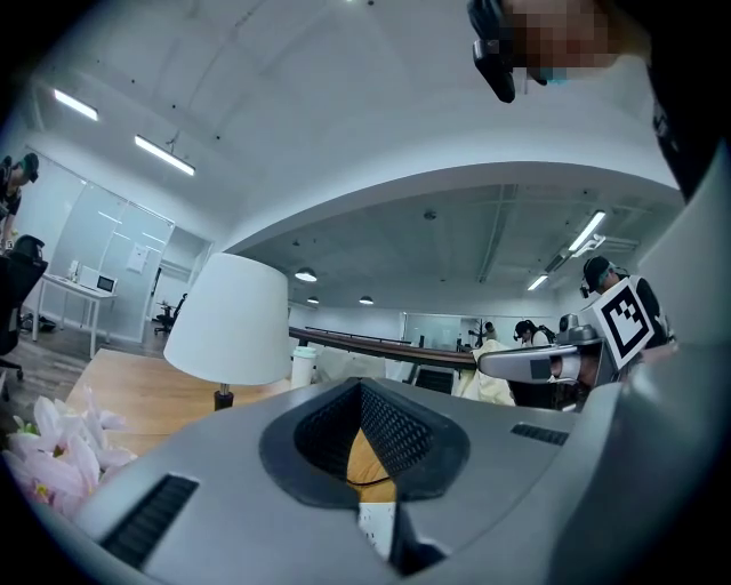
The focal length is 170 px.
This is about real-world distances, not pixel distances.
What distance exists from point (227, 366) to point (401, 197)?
1.47 m

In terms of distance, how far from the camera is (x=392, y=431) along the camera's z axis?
7.3 cm

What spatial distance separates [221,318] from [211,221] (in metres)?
4.10

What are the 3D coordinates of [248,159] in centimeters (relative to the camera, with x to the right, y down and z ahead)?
(-201.0, -235.0, 223.0)

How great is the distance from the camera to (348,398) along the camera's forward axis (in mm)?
91

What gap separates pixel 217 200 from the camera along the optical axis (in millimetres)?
2693

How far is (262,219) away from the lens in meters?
2.14

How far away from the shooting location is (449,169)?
36.89 inches

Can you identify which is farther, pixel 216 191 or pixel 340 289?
pixel 340 289

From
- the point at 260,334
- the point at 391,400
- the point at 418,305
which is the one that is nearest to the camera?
the point at 391,400

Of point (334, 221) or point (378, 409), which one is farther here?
point (334, 221)

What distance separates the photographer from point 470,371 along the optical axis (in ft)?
2.22

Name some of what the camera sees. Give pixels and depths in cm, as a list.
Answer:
- lamp [229,321]: 18.0 cm

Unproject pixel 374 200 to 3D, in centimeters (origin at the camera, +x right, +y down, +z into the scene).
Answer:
(9.2, -78.1, 134.6)

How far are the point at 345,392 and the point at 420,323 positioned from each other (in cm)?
605.0

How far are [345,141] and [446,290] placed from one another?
4.87 m

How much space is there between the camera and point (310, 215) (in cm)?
165.5

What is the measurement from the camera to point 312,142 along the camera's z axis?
199.9 centimetres
